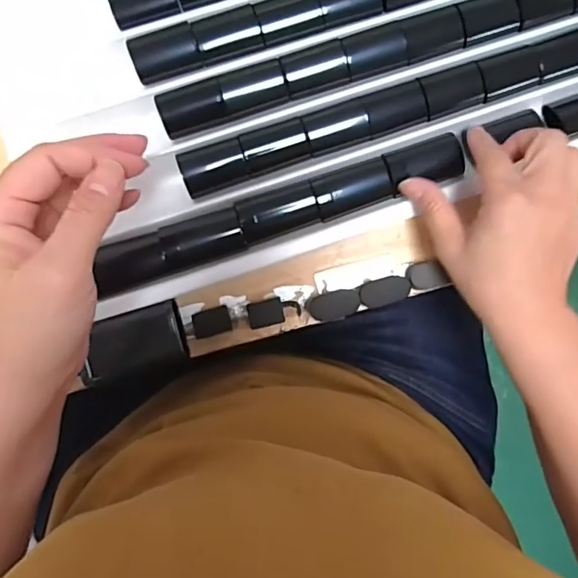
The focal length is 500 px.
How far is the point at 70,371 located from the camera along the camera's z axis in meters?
0.245

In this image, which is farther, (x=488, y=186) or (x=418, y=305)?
(x=418, y=305)

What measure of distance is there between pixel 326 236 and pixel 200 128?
0.121 meters

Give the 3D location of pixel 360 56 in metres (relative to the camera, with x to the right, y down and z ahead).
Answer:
(0.054, -0.175, 0.353)

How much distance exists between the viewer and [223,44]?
1.147 feet

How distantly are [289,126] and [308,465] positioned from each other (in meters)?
0.231

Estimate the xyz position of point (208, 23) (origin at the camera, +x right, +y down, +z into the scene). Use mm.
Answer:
(-56, -194, 347)

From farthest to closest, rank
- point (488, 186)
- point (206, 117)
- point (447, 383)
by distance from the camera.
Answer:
point (447, 383), point (206, 117), point (488, 186)

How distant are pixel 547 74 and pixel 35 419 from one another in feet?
1.333

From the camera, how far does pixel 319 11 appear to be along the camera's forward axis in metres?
0.351

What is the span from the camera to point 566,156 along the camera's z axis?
30.6 centimetres

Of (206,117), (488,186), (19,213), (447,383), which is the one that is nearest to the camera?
(19,213)

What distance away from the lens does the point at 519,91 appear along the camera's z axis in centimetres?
36.3

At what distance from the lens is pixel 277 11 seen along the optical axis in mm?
351

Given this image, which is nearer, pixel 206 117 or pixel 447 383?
pixel 206 117

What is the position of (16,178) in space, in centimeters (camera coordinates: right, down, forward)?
(-12.1, -5.2, 22.8)

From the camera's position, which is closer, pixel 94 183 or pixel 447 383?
pixel 94 183

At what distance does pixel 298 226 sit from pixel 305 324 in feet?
0.247

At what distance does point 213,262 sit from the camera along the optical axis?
14.45 inches

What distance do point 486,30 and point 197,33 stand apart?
218 millimetres

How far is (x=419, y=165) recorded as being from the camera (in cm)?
36.1

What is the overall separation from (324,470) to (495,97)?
298mm

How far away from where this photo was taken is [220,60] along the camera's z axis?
1.152 feet
